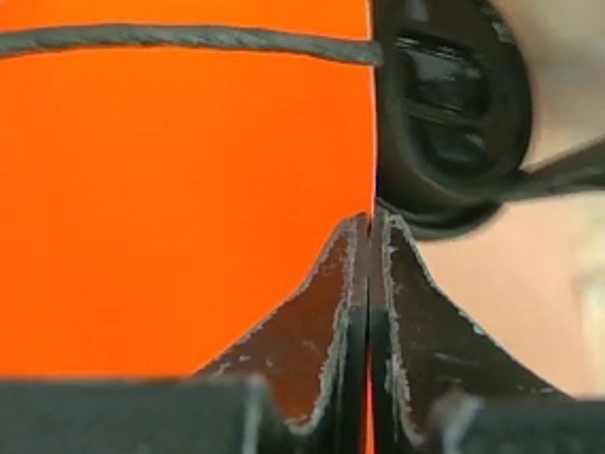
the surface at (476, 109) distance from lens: 9 in
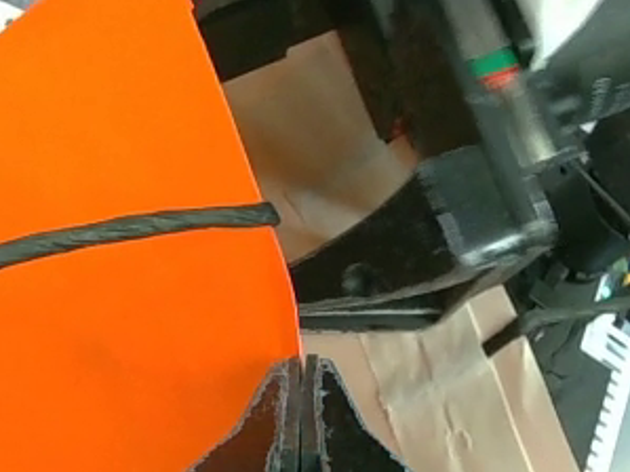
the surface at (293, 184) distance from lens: 11 in
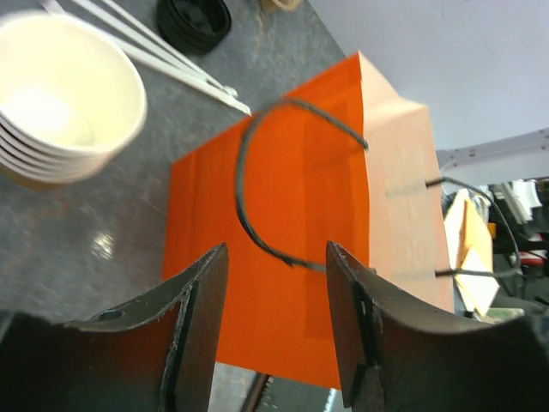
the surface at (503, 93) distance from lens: 28 in
